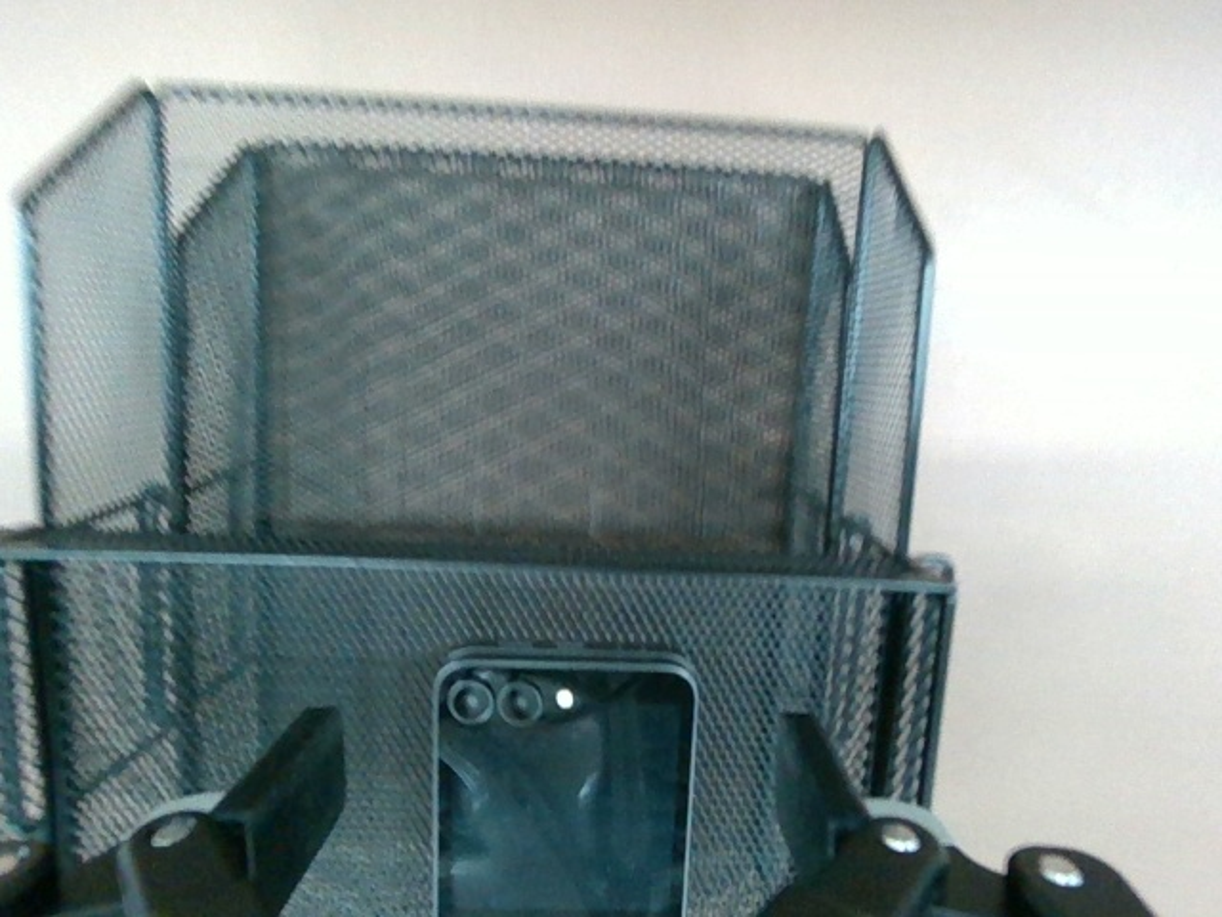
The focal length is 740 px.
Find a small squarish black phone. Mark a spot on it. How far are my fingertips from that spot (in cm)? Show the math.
Where the fingertips would meet: at (566, 730), depth ≈ 16.4 cm
Small squarish black phone: at (566, 746), depth ≈ 20.2 cm
Ahead = object depth − fingertip depth = 20.2 − 16.4 = 3.8 cm
Right of the fingertips ≈ -0.3 cm
Down from the fingertips ≈ 1.8 cm
Total distance = √(ahead² + right² + down²) = √(3.8² + (-0.3)² + 1.8²) = 4.2 cm
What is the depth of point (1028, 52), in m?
0.31
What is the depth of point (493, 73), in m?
0.31
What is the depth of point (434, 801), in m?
0.20
